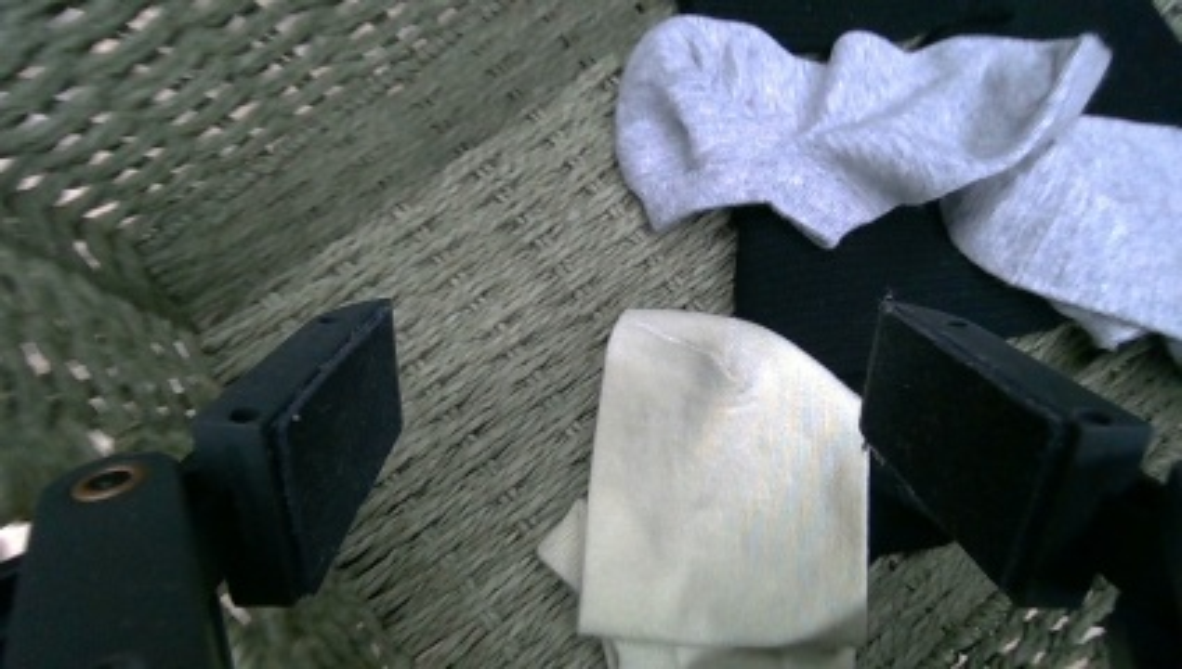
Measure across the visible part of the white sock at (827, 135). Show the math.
True size: about 11.5 cm
Edges: (616, 124), (1039, 146)
Apparent size = sqrt((1039 - 616)^2 + (146 - 124)^2) = 424 px
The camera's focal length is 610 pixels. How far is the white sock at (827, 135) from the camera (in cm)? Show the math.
Depth = focal length * true size / apparent size = 610 * 11.5 / 424 = 16.5 cm
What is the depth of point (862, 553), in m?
0.164
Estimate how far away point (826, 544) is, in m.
0.165
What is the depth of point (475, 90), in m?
0.202
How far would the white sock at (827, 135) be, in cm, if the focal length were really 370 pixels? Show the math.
Depth = focal length * true size / apparent size = 370 * 11.5 / 424 = 10.0 cm
